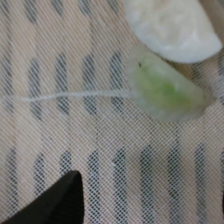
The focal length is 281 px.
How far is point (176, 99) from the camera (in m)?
0.12
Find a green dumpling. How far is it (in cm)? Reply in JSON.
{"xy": [165, 90], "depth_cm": 12.3}
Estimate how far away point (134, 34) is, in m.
0.13
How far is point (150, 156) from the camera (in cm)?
13.4
